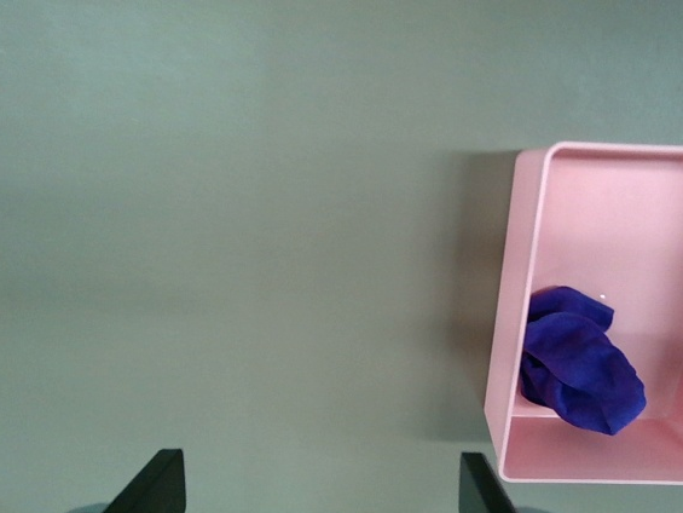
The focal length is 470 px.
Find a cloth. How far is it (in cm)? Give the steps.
Position in the image: (574, 374)
Edges: (576, 426), (595, 301)
Size in the image = sqrt((595 - 576)^2 + (426 - 301)^2) = 126 px
Real size ≈ 13.1 cm
Distance = focal length * real size / size in the image = 470 * 13.1 / 126 = 48.9 cm
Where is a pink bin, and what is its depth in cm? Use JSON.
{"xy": [630, 224], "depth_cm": 47.4}
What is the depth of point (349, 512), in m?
0.60
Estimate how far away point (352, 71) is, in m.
0.43
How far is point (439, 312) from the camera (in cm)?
50.7
